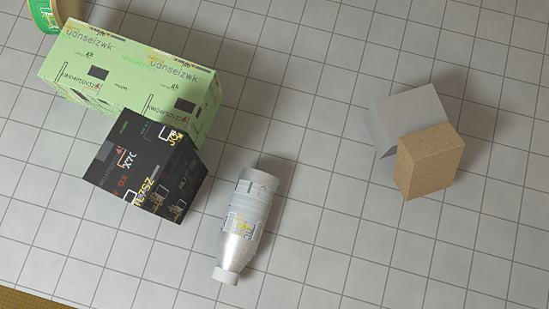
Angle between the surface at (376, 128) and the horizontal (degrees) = 90
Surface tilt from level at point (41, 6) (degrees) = 43
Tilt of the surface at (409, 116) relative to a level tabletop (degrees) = 0
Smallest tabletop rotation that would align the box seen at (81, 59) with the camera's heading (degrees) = 69
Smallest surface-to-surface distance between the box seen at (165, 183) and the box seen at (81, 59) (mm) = 15
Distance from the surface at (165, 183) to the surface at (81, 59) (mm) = 197
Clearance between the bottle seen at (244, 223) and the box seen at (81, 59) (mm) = 61
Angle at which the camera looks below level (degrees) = 76
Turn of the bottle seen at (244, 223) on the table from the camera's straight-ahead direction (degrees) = 18
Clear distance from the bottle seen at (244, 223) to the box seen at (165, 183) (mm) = 40
